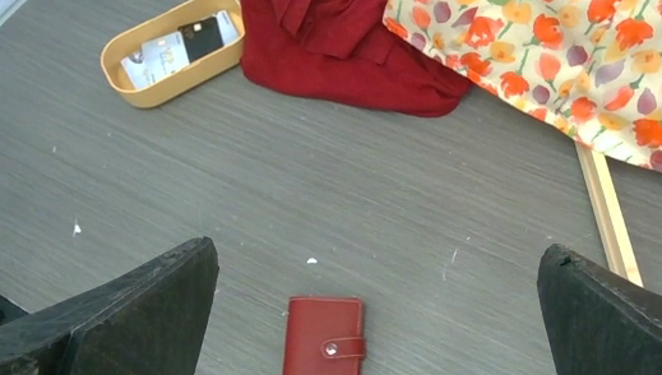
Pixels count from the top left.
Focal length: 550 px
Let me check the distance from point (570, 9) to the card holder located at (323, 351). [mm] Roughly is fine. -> 390
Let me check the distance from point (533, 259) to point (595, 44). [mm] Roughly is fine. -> 226
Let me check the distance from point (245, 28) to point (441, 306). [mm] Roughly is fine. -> 408
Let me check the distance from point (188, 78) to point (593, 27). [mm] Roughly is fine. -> 477
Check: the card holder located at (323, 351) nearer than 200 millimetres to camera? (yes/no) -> no
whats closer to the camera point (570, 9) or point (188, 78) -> point (570, 9)
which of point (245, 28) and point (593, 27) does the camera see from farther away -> point (245, 28)
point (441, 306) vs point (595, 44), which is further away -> point (441, 306)
